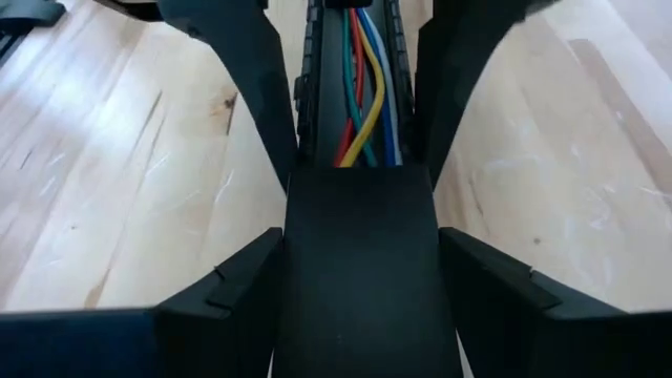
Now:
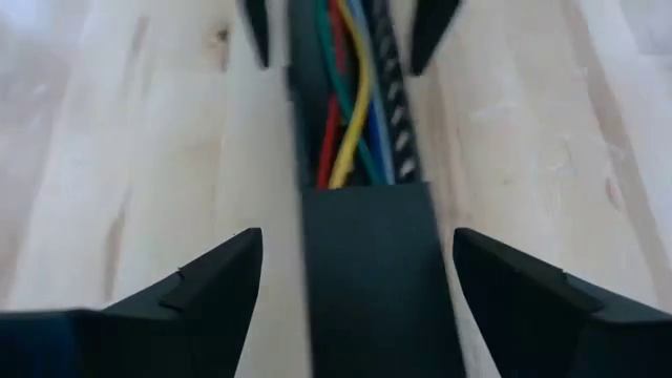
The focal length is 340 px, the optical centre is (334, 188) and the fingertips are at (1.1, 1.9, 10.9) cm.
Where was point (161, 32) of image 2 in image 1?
[173, 104]
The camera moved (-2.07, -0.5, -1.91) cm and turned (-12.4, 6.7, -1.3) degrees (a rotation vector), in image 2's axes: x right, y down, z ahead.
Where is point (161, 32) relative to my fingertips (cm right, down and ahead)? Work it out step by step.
In image 1: (173, 104)
Lens distortion: small
Corrected for the turn = (173, 104) rotated by (12.4, -6.7, 1.3) degrees = (107, 6)
Parallax in x = 107 − 161 = -54 px
Pixels from centre = 107 − 334 = -227 px
Depth = (focal length × move right − pixels from centre × move ahead) ÷ parallax = (340 × (-2.07) − (-227) × (-1.91)) ÷ (-54) = (-703.8 − 433.57) ÷ (-54) = -1137.37 ÷ (-54) = 21.1 cm
Right of the camera ≈ -10.9 cm
Down from the camera ≈ -9.8 cm
From the fingertips = (right, down, depth) − fingertips = (-10.9, -9.8, 21.1) − (1.1, 1.9, 10.9) = (-12.0, -11.7, 10.2) cm
Would closing now pinch that exact spot? no
